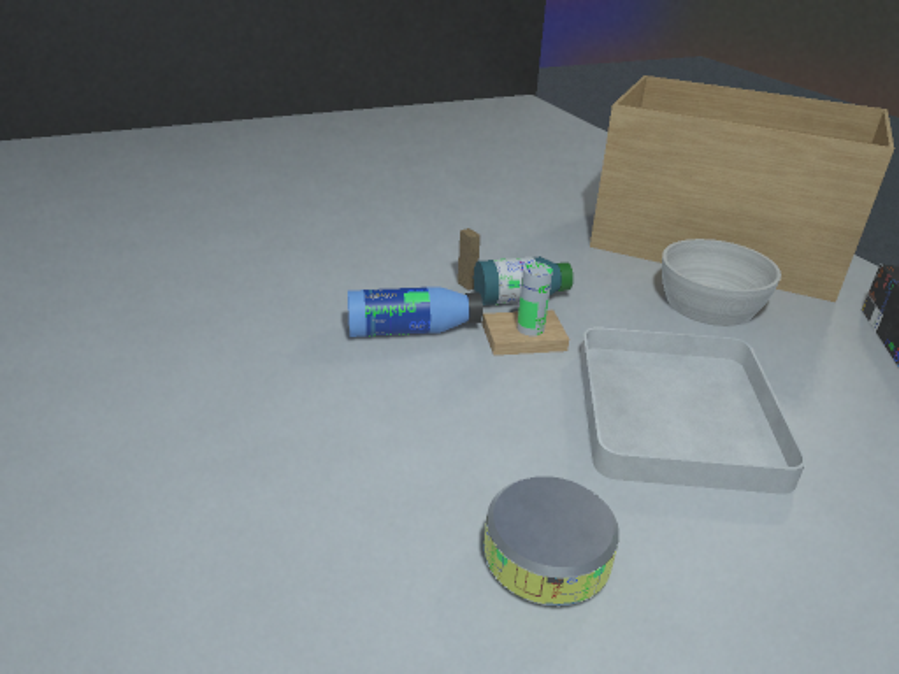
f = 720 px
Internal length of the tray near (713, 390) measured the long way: 17.4 cm
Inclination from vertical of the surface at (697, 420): 90°
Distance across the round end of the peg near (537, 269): 2.7 cm
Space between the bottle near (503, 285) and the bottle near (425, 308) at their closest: 1.4 cm
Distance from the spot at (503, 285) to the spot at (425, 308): 9.6 cm
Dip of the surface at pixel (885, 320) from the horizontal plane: 90°
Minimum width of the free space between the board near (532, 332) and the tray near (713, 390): 1.2 cm
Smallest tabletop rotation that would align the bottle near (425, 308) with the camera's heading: 79°
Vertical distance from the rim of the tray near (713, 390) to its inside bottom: 2.2 cm
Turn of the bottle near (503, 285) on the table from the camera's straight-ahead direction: 76°
